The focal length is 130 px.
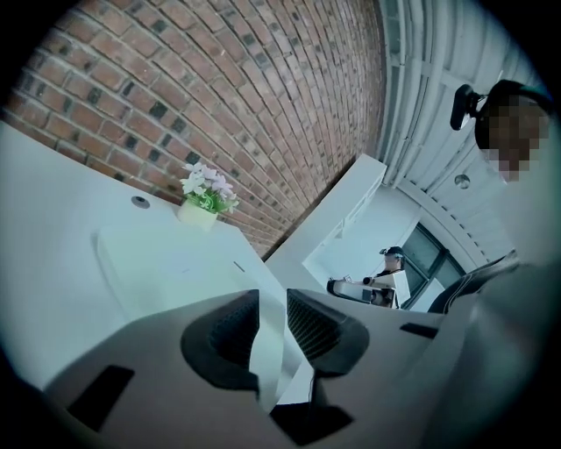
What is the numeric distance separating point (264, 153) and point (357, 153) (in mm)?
1141

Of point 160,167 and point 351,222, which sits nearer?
point 160,167

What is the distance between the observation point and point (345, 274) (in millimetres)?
1823

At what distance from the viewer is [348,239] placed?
1.943 metres

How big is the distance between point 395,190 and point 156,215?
2.973 m

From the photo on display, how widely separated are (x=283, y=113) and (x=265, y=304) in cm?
72.9

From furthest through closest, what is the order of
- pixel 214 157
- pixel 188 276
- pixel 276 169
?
pixel 276 169 > pixel 214 157 > pixel 188 276

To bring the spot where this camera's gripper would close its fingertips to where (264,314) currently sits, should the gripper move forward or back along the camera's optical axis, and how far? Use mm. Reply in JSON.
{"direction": "forward", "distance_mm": 219}

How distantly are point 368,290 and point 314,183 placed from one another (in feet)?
3.045

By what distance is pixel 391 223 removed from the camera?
179.0cm

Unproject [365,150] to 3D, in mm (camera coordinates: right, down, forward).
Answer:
(990, -842, 1229)

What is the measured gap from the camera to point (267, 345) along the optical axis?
242 mm

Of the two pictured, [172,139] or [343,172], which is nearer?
[172,139]

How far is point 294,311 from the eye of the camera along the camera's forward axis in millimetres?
96

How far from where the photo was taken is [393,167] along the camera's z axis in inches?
58.01

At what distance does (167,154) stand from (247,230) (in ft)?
1.983

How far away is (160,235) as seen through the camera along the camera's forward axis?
0.869 feet

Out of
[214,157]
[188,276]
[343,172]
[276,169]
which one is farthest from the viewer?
[343,172]

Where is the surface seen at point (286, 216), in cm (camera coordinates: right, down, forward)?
(6.6, -6.5, 104.5)

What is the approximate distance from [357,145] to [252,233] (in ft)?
4.100

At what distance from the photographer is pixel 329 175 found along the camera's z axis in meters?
1.071

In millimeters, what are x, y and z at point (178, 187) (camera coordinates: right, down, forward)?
(-362, -135, 406)

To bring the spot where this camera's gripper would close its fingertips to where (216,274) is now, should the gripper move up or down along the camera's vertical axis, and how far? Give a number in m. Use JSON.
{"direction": "down", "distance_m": 0.083}

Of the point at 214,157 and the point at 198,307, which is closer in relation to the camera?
the point at 198,307

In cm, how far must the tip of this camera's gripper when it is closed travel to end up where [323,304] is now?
4.3

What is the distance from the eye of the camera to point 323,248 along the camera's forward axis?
1.250 meters

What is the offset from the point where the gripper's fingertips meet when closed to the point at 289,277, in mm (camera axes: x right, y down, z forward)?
(93, 403, 975)
